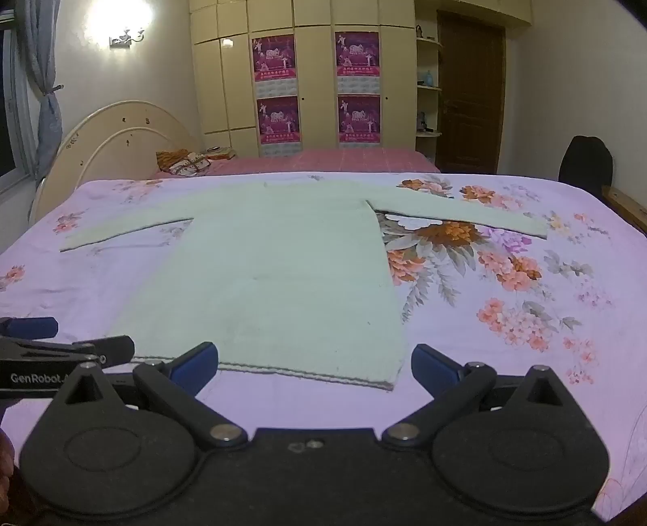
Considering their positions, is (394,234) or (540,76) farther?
(540,76)

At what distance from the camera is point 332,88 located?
7.893 feet

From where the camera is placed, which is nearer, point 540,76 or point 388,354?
point 388,354

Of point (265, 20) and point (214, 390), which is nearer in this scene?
point (214, 390)

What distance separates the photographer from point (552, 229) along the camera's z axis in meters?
0.518

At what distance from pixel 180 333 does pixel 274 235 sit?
252mm

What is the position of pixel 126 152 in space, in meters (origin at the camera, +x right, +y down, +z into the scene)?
(-1.249, -0.813, 1.554)

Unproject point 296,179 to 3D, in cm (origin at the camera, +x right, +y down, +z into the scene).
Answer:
(-5.7, -25.8, 76.7)

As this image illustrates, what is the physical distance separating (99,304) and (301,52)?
278.1 cm

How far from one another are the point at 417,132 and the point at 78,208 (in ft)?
9.767

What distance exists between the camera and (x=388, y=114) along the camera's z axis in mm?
2523

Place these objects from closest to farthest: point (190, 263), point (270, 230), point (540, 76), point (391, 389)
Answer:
1. point (391, 389)
2. point (190, 263)
3. point (270, 230)
4. point (540, 76)

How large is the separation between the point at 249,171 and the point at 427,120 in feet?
7.082

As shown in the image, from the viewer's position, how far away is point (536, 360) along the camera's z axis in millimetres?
274

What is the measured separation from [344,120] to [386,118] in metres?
0.402

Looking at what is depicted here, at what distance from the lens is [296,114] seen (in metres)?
2.572

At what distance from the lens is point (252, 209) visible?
24.43 inches

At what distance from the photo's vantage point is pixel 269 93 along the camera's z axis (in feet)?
8.032

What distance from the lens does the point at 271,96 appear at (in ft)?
8.093

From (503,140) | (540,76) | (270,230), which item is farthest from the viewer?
(503,140)

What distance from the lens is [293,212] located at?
595mm

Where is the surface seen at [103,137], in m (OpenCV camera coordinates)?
(-1.275, -0.834, 1.314)

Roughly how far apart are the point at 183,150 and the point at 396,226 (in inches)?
87.63
